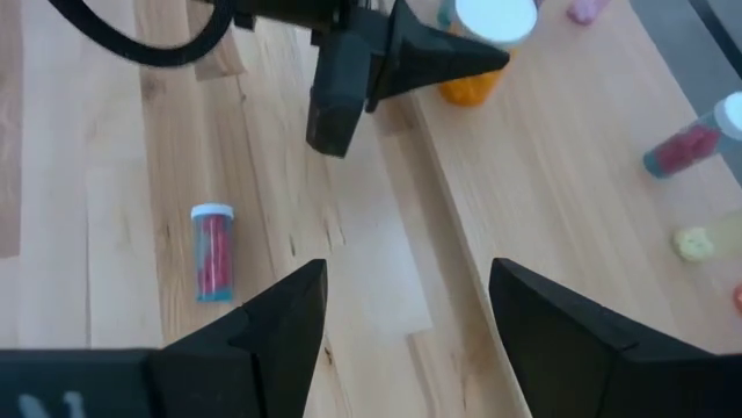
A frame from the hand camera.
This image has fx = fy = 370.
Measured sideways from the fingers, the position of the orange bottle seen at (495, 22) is 5.4 cm to the right.
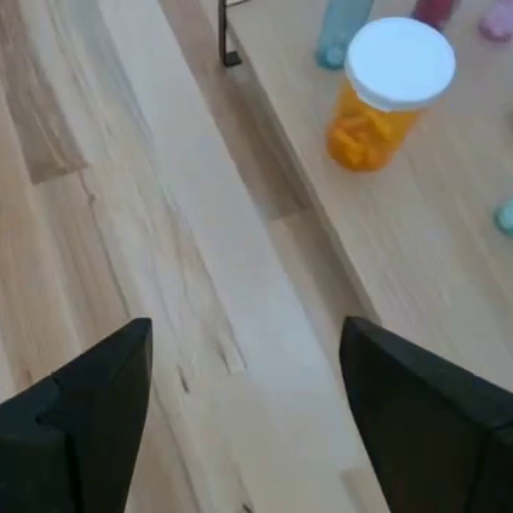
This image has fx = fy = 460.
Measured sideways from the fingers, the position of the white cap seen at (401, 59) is 7.4 cm to the right.
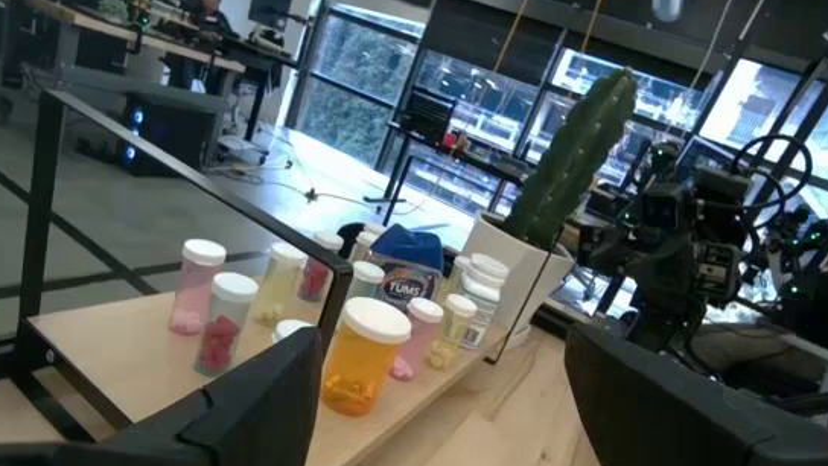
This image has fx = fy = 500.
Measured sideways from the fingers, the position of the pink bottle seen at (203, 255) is 13.7 cm to the left.
